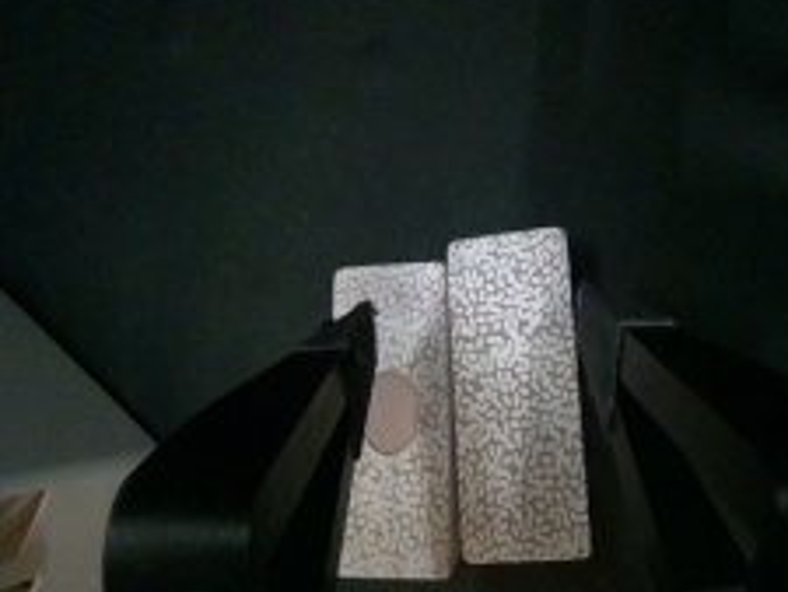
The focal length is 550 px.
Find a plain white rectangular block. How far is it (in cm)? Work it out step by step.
Location: (520, 415)
Edges: (457, 402), (575, 393)
Apparent size = √((575 − 457)² + (402 − 393)²) = 118 px
Physical size ≈ 3.4 cm
Distance = focal length × physical size ÷ apparent size = 550 × 3.4 ÷ 118 = 15.8 cm
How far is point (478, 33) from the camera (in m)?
0.196
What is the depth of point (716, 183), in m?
0.173
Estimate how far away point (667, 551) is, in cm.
10.4
